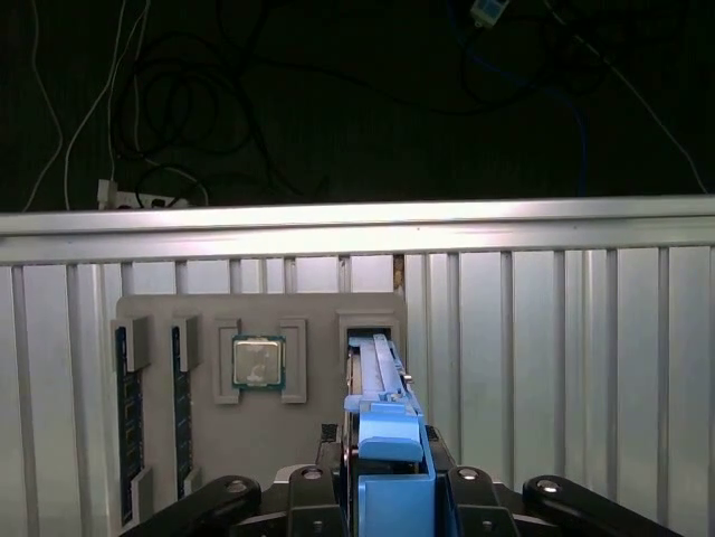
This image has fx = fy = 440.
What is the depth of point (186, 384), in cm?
31.0
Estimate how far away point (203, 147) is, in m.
1.141
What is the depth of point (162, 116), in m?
1.139
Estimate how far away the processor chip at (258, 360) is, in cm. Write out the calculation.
Physical size ≈ 3.7 cm
Edge pixels: (257, 388), (259, 335)
Apparent size = √((259 − 257)² + (388 − 335)²) = 53 px
Depth = focal length × physical size / apparent size = 440 × 3.7 / 53 = 30.7 cm
